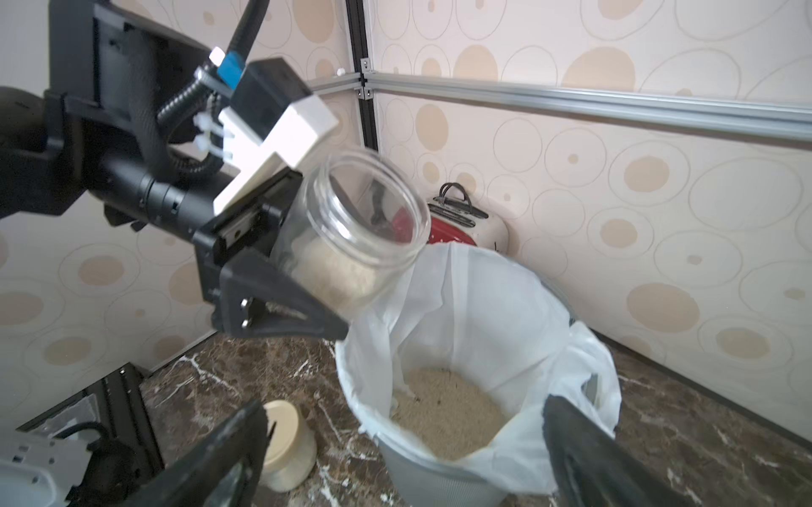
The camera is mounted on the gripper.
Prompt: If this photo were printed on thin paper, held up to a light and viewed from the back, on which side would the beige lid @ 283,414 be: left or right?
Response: right

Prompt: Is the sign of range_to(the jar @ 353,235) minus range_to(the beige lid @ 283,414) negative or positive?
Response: negative

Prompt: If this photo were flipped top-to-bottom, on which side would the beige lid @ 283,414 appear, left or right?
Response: left

